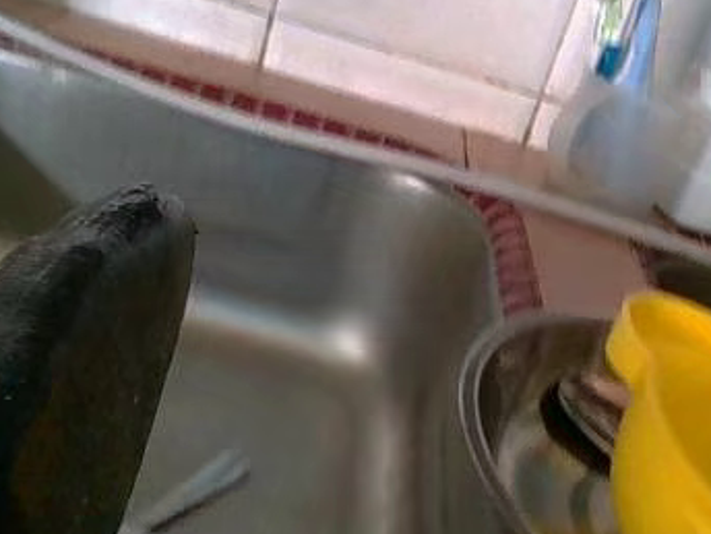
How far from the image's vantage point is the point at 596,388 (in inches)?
11.57

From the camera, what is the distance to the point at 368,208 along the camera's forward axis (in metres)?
0.489

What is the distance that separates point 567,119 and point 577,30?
0.102m

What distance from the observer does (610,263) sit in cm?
42.4

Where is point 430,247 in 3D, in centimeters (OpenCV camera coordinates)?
(4.3, -1.2, 47.4)

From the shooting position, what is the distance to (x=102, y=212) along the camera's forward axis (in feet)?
0.292

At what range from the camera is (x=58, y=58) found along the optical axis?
18.83 inches

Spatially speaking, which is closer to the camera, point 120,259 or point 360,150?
point 120,259

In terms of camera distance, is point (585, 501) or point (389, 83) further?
point (389, 83)

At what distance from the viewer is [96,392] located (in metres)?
0.074

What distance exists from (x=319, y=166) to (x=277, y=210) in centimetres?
3.9

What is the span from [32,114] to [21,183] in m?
0.045

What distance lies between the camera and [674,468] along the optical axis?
8.01 inches

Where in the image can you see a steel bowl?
(517, 497)

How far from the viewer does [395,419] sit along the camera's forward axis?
0.475m

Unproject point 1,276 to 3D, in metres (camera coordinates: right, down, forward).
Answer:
(-0.031, 0.001, 0.075)

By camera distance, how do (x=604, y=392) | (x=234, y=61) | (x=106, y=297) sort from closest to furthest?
(x=106, y=297), (x=604, y=392), (x=234, y=61)

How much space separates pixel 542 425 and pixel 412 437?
0.168 meters
